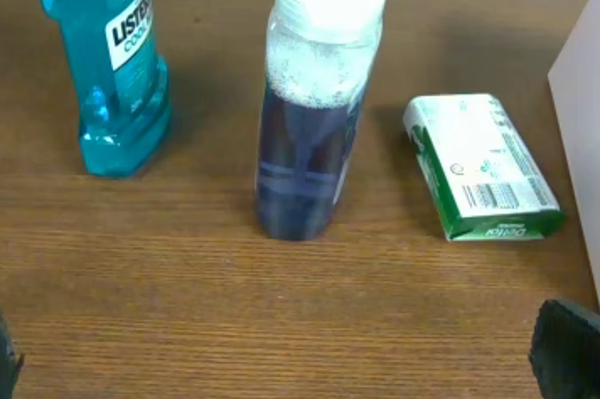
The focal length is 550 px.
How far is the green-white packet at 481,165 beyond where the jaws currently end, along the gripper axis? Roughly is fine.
17 cm

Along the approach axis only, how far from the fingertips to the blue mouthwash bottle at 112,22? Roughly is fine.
16 cm

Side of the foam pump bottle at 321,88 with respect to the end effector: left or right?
Right

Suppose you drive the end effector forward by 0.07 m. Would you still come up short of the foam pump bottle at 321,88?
Yes

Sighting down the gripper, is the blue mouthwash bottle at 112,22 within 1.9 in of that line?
No

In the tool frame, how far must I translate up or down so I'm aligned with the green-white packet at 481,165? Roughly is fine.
6 cm down

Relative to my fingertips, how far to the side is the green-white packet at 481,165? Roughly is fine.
10 cm to the right

